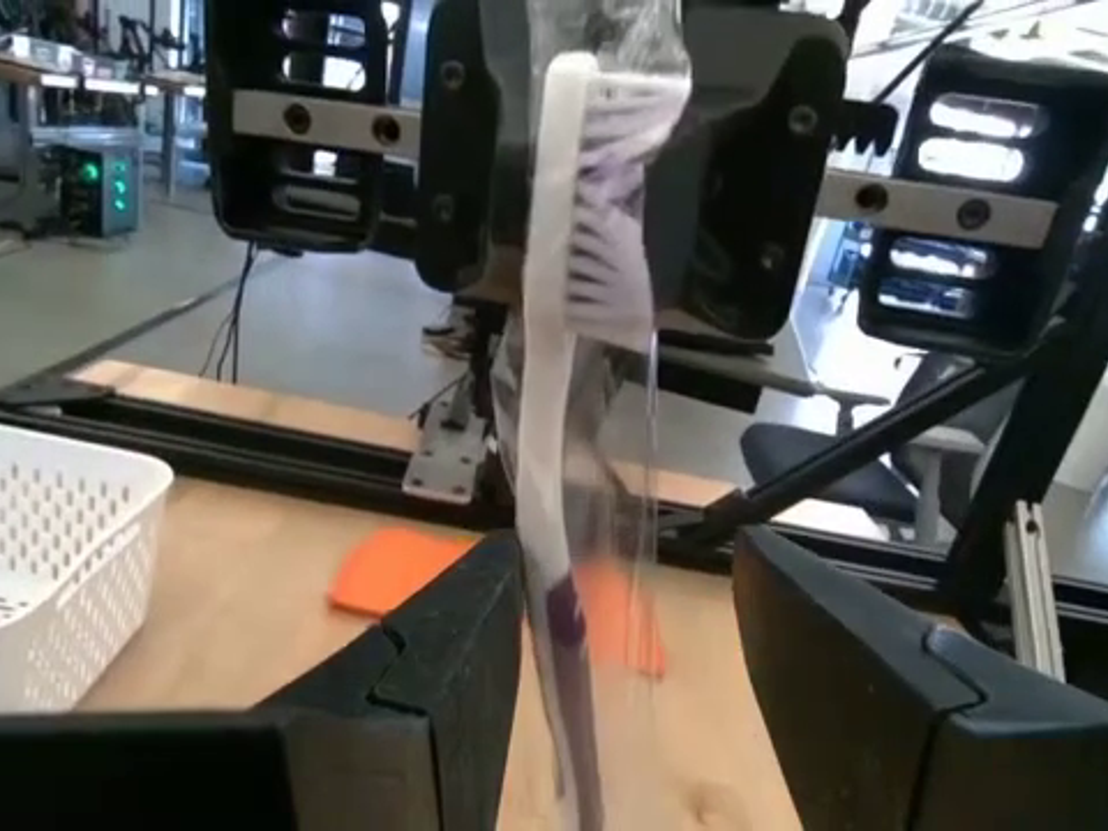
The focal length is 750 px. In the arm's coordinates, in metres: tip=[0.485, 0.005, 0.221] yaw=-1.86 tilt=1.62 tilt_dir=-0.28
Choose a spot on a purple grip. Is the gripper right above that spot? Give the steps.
Purple grip: pixel (545, 439)
Going straight down, the gripper lands at: (624, 553)
Error right in the picture ≈ -0.015 m
Error up in the picture ≈ -0.010 m (measured parallel to the ground, though from here the point appears above the landing spot)
Picture right, in the arm's axes = (cos(yaw), sin(yaw)) = (cos(-1.86), sin(-1.86)) = (-0.285, -0.958)
Picture up, in the arm's axes = (-sin(yaw), cos(yaw)) = (0.958, -0.285)
Move = error right × picture right + error up × picture up = -0.015 × (-0.285, -0.958) + (-0.010) × (0.958, -0.285) = (-0.005, 0.017) m
Target = tip + move = (0.485, 0.005) + (-0.005, 0.017) = (0.480, 0.022) m
Distance to move = √((-0.005)² + 0.017²) = 0.018 m
Lined up (within 0.02 m)? 0.018 < 0.02, so yes
